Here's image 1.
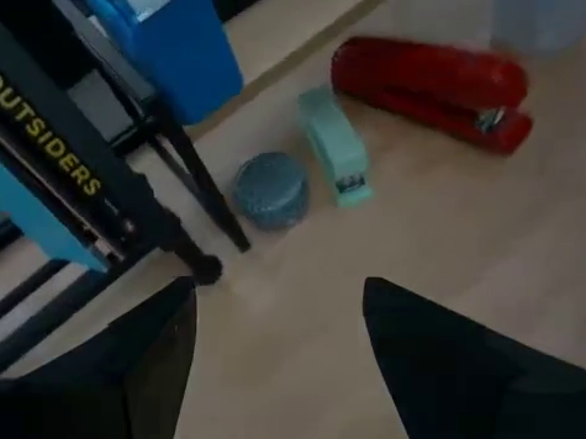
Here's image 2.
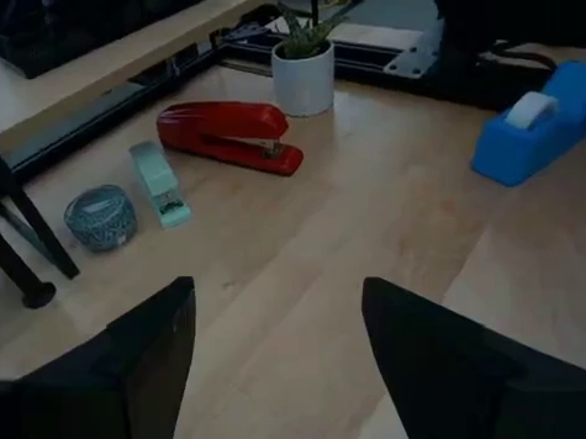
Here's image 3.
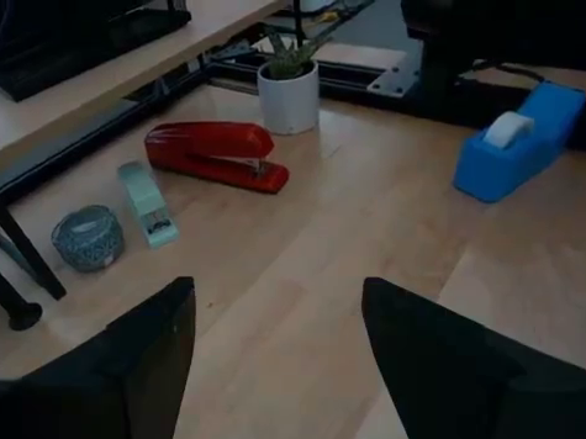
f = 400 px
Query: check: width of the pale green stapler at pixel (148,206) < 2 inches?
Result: Yes.
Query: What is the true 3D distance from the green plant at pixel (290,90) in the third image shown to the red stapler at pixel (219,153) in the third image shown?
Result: Roughly 4.7 inches.
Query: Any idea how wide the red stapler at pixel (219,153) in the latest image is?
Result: Roughly 2.7 inches.
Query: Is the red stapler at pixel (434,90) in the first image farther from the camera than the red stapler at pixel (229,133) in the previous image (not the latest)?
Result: No.
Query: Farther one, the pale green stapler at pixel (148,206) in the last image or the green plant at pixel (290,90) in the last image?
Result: The green plant.
